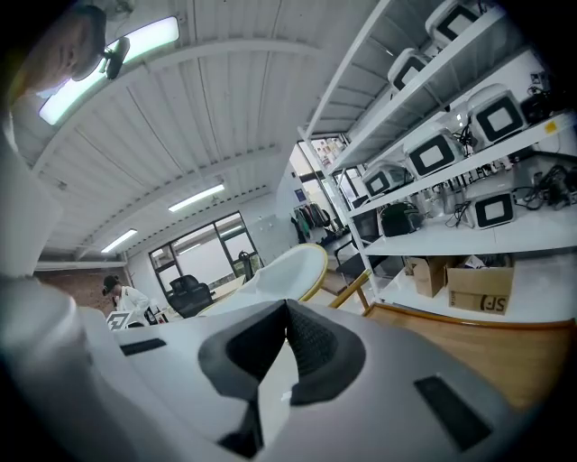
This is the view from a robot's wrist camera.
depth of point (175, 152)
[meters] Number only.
1.54
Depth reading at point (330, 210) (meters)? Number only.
5.29
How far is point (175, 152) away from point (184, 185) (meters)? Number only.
0.68
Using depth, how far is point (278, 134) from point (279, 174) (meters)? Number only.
1.26
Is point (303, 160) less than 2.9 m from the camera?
No
